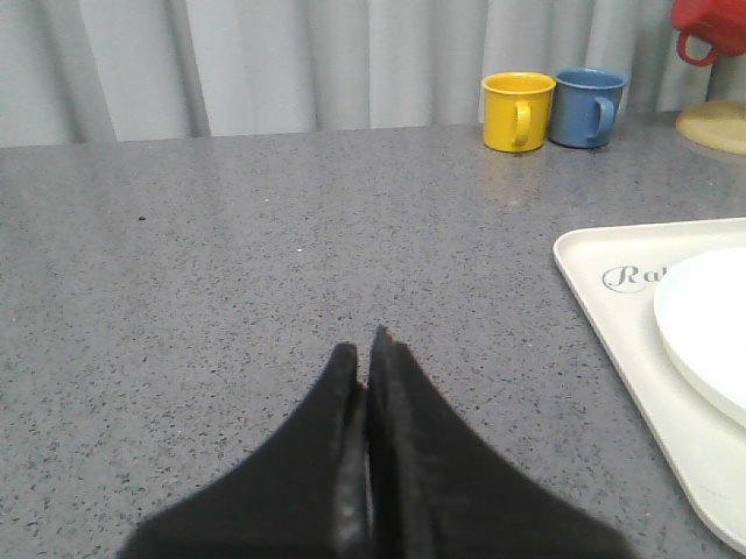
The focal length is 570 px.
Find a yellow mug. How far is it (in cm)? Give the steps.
Position in the image: (516, 96)
Endpoints: (485, 112), (549, 112)
Span in the image = 549 - 485 = 64 px
True span ≈ 6.6 cm
Depth = focal length · true span / span in the image = 570 · 6.6 / 64 = 58.8 cm
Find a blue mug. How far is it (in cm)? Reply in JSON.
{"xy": [589, 92], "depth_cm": 58.5}
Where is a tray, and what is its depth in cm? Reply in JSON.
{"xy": [612, 267], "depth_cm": 42.5}
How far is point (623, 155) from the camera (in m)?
0.605
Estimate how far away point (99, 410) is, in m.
0.331
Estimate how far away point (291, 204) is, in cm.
54.3
